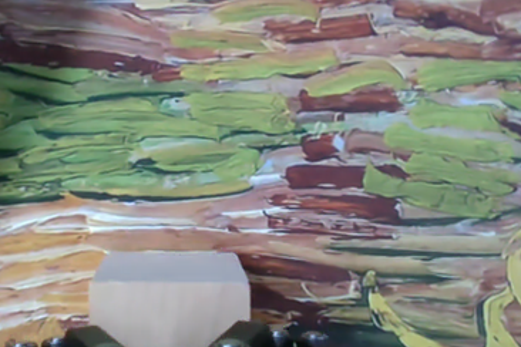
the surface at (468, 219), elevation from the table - 0.0 cm.
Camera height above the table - 28.7 cm.
